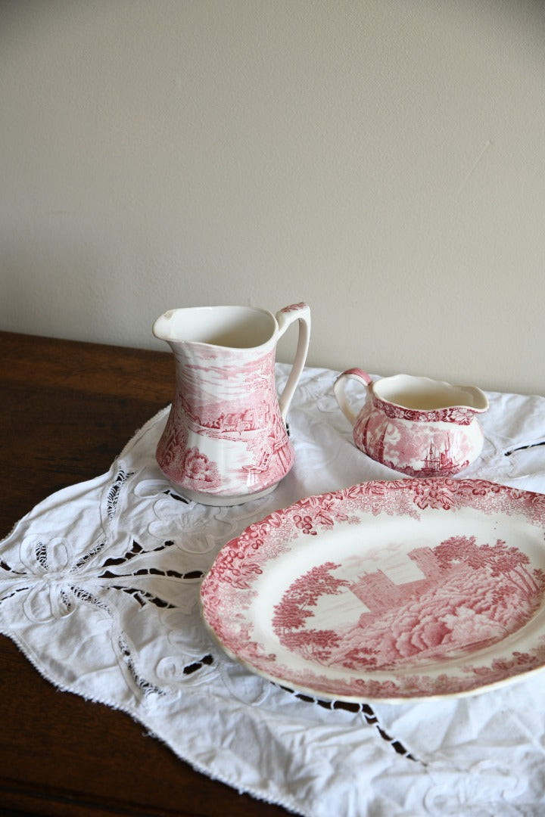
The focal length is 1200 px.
Q1. Find the real distance, not the image one, between the spot at (101, 54) and the pink transferware jug at (228, 401). Use m. Round it. Number only.
A1. 0.41

Q2. Please determine whether the spot at (358, 203) is closer to the camera than the pink transferware jug at (228, 401).
A2. No

Q3. Now find how far the spot at (48, 80) is from the spot at (244, 686). Use m. Round it. Number only.
A3. 0.66

Q4. am i right that the spot at (244, 686) is further from camera than the spot at (48, 80)
A4. No

Q5. does the spot at (101, 54) sit further than 1.7 m away from the lens
A5. No

